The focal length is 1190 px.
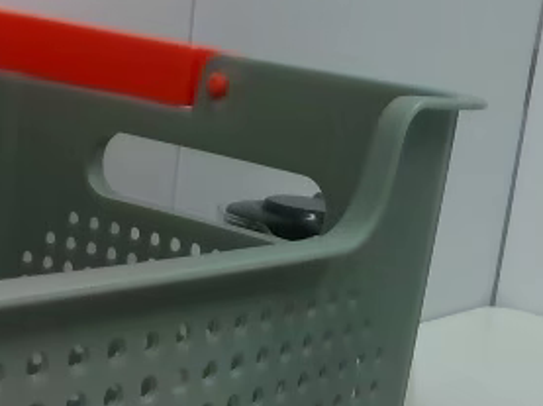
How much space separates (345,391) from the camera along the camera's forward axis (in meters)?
0.327

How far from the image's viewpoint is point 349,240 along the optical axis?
0.298 metres

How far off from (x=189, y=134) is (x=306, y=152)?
0.057 m

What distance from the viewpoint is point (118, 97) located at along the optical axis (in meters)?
0.472

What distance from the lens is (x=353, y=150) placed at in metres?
0.402

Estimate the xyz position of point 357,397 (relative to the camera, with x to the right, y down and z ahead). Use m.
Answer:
(0.024, 0.055, 0.335)

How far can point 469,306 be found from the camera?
915 millimetres

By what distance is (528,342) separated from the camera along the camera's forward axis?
0.845 m

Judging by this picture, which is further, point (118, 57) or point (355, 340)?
point (118, 57)

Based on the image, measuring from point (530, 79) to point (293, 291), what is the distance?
65.3 centimetres

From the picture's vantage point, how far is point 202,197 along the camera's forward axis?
655 millimetres

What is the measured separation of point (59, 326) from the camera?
0.752 feet

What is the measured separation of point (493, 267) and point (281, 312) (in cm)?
66.4

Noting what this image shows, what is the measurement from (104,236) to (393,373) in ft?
0.547

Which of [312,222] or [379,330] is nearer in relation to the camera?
[379,330]

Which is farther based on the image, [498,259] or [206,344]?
[498,259]

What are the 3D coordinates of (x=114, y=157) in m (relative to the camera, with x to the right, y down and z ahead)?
(-0.077, -0.022, 0.602)

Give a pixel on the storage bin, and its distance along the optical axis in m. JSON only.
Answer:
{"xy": [146, 389], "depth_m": 0.259}
